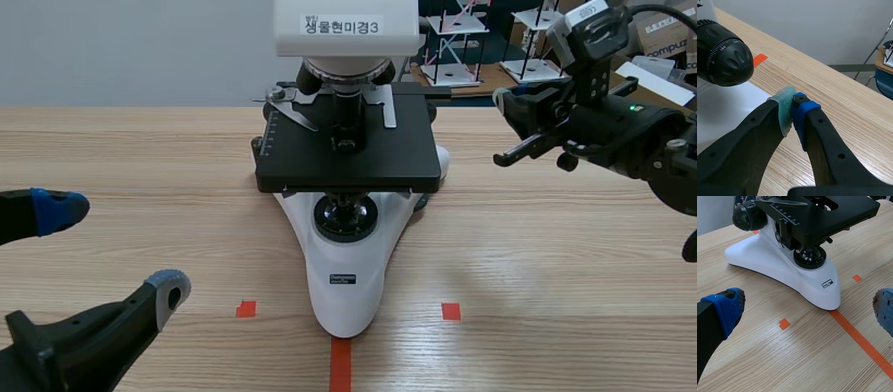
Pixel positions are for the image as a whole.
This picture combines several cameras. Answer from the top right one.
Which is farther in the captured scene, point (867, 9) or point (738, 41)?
point (867, 9)

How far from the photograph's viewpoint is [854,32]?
1139mm

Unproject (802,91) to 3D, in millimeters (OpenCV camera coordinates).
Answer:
(14, -12, 332)

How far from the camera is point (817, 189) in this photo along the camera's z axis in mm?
44

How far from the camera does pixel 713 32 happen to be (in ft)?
0.536

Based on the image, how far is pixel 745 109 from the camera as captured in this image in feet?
0.760

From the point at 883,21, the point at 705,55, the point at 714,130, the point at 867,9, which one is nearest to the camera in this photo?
the point at 705,55

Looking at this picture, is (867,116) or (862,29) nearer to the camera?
(867,116)

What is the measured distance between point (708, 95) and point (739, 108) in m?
0.039

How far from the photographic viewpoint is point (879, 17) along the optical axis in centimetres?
106.4

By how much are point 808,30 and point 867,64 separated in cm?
67.6

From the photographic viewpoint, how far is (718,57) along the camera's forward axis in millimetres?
157

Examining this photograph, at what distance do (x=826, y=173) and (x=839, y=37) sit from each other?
120.9cm

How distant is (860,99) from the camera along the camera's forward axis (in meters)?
0.337

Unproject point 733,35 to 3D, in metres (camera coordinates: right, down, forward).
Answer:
(-0.058, -0.060, 0.173)

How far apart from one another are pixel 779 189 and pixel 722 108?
0.123m

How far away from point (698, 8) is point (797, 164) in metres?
0.213

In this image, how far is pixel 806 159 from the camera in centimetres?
25.2

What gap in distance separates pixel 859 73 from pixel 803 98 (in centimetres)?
153.1

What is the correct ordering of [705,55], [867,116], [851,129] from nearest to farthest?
[705,55]
[851,129]
[867,116]

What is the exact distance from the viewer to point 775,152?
0.832ft

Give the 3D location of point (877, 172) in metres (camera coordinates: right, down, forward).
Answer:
(0.121, 0.109, 0.251)
